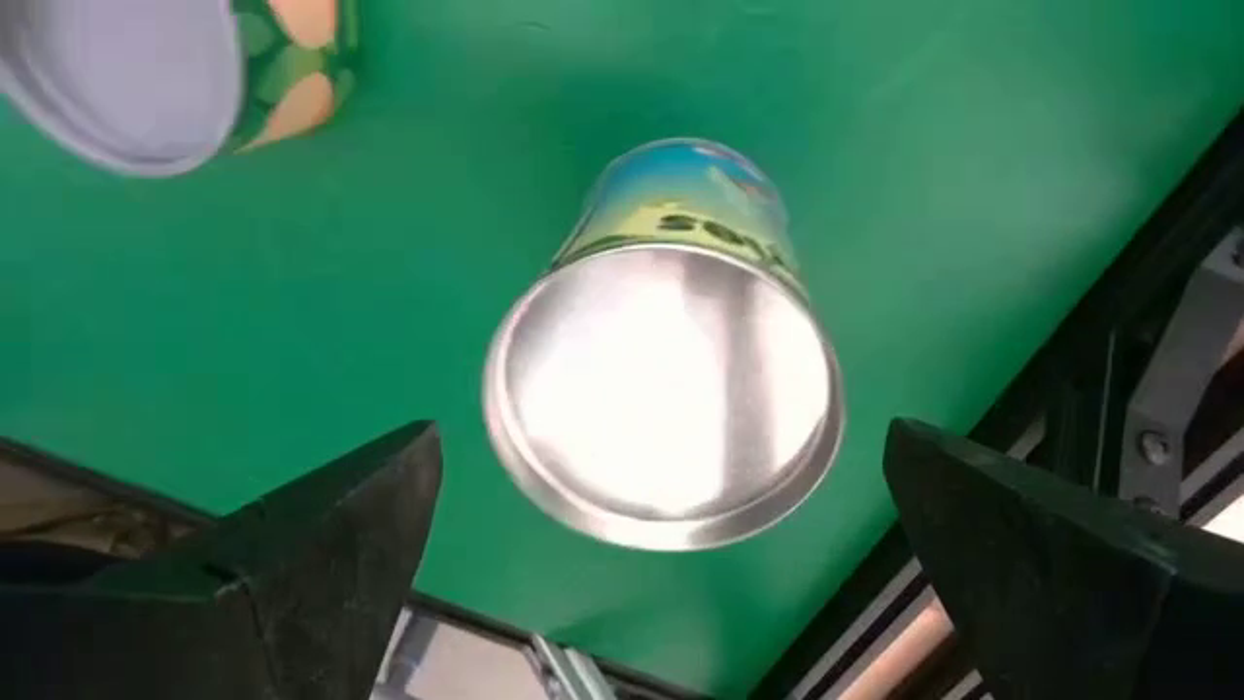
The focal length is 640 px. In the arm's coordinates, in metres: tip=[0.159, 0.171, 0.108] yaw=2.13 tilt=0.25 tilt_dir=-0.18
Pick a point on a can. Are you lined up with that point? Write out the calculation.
Can: pixel (663, 376)
Where the gripper would land: (696, 334)
Error right in the image: about -0.007 m
Error up in the image: about -0.012 m
Image right, in the arm's axes = (cos(yaw), sin(yaw)) = (cos(2.13), sin(2.13)) = (-0.531, 0.848)
Image up, in the arm's axes = (-sin(yaw), cos(yaw)) = (-0.848, -0.531)
Move = error right * image right + error up * image up = -0.007 * (-0.531, 0.848) + (-0.012) * (-0.848, -0.531) = (0.014, 0.000) m
Goal = tip + move = (0.159, 0.171) + (0.014, 0.000) = (0.173, 0.171) m
Length of the move = sqrt(0.014^2 + 0.000^2) = 0.014 m
Lined up (within 0.02 m)? 0.014 < 0.02, so yes
